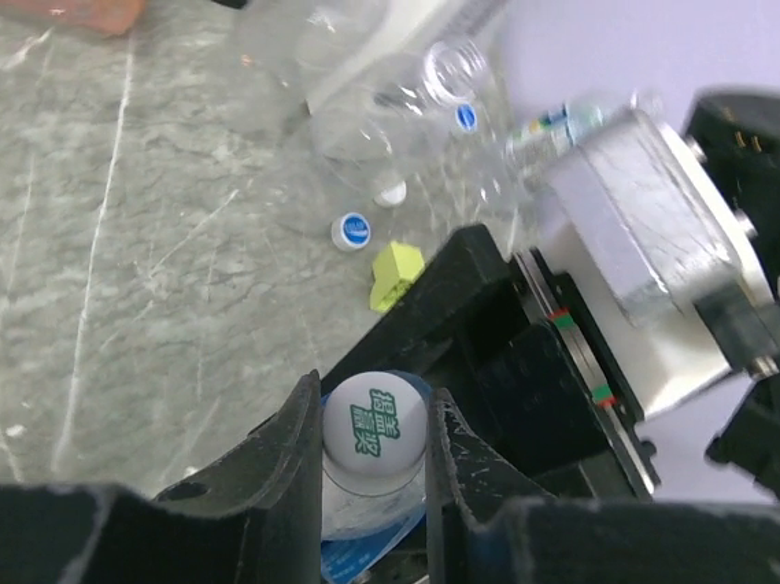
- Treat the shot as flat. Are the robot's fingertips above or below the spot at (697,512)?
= above
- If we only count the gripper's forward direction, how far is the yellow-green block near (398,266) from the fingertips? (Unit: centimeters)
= 24.0
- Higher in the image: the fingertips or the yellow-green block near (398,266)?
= the yellow-green block near (398,266)
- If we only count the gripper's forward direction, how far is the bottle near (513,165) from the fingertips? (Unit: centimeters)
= 35.2
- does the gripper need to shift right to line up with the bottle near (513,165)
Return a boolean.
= true
